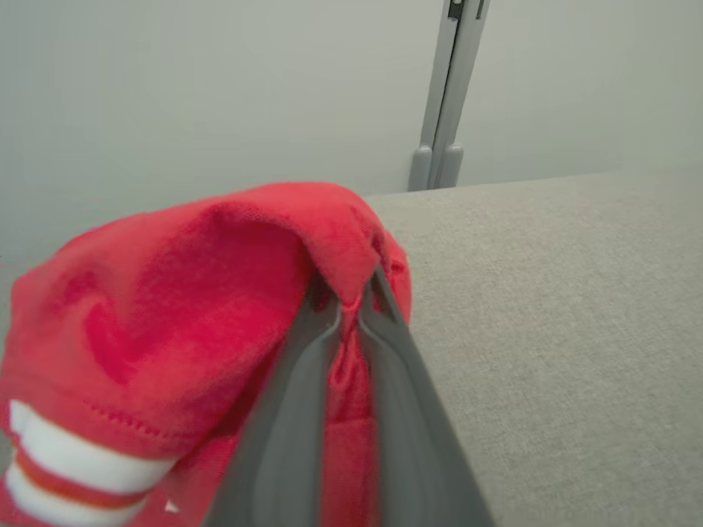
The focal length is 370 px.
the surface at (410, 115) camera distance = 67.4 centimeters
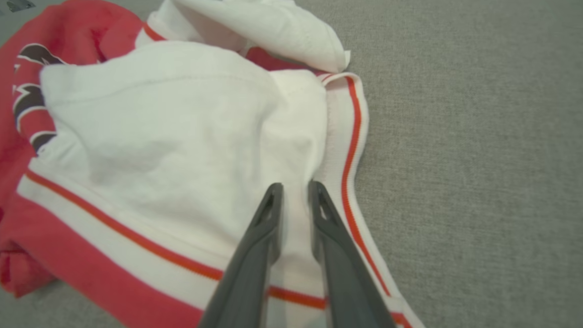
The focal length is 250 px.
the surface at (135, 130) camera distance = 9.4 centimeters
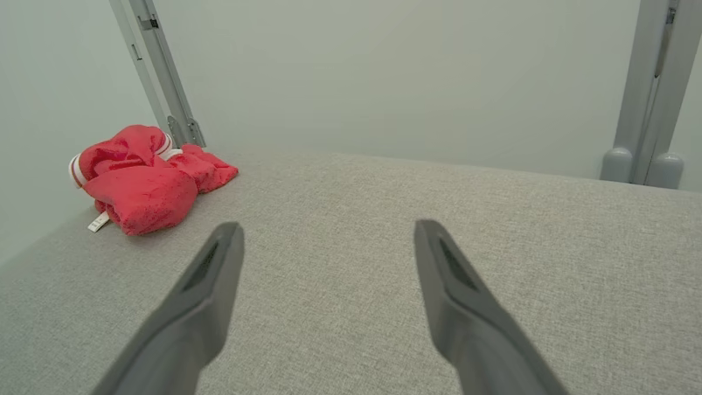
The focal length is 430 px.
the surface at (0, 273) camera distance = 42.8 centimeters
